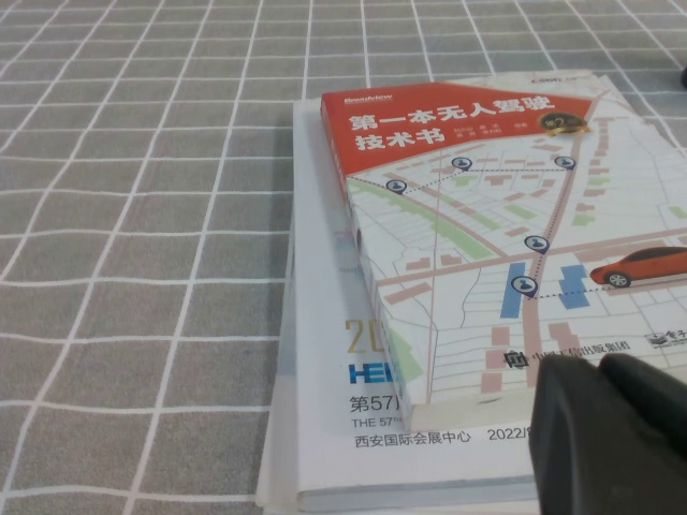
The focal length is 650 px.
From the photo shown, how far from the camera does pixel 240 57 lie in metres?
0.540

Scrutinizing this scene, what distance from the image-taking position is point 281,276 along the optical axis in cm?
33.1

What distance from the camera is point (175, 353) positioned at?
293mm

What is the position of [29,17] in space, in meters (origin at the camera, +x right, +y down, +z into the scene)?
(-0.292, -0.236, 0.622)

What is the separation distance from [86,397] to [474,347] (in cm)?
16.3

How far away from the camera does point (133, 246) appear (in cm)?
35.3

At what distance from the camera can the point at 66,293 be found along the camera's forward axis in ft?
1.069

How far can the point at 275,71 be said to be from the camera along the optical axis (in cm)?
51.7

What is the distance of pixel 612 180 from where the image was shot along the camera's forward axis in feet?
1.053

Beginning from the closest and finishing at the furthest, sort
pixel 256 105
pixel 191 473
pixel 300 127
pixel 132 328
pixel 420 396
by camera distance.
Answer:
pixel 420 396
pixel 191 473
pixel 132 328
pixel 300 127
pixel 256 105

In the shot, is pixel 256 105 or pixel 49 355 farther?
pixel 256 105

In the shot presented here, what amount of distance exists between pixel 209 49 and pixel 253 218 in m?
0.247

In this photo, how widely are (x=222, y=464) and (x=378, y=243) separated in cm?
11.5

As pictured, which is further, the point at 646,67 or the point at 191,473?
the point at 646,67

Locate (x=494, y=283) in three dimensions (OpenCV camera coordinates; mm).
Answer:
(65, 7, 268)

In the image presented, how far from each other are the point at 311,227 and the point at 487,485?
6.06 inches

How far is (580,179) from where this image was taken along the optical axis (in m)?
0.323
